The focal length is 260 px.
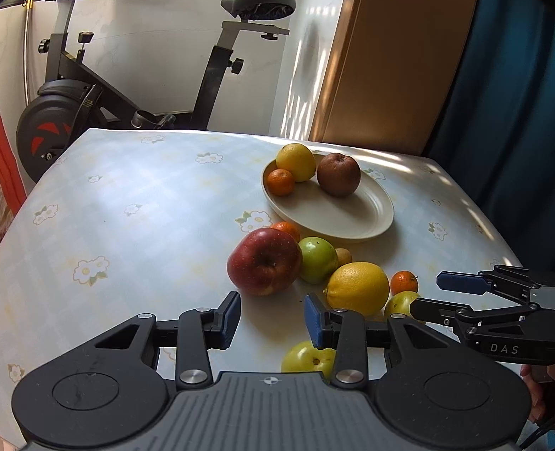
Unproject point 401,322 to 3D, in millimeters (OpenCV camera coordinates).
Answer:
(49, 37, 90)

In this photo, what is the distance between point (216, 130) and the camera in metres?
1.138

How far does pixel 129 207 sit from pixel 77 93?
684 millimetres

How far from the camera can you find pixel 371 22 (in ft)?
1.288

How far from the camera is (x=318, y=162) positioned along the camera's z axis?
1.388ft

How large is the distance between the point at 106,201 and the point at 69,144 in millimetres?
677

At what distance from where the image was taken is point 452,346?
0.063 metres

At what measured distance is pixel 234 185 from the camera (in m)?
0.379

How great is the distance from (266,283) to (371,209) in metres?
0.234

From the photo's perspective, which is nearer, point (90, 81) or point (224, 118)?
point (90, 81)

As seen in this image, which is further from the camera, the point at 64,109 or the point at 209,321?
the point at 64,109

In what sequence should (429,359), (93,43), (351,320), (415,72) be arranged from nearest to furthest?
(429,359)
(351,320)
(415,72)
(93,43)

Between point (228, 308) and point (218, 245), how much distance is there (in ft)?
0.586

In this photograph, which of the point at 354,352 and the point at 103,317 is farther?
the point at 103,317

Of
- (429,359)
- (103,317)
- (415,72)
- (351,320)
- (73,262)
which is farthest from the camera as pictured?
(415,72)

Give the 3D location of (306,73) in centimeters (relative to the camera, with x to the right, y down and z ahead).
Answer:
(8.5, -44.6, 68.5)

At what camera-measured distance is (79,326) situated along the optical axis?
188 millimetres

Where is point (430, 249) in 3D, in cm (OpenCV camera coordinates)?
(23.4, 3.4, 35.5)

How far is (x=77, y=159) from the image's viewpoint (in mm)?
373

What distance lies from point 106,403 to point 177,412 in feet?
0.059

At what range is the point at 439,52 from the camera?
43.6 cm

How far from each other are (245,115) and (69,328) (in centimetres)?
111.5

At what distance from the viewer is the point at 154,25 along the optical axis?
740 millimetres
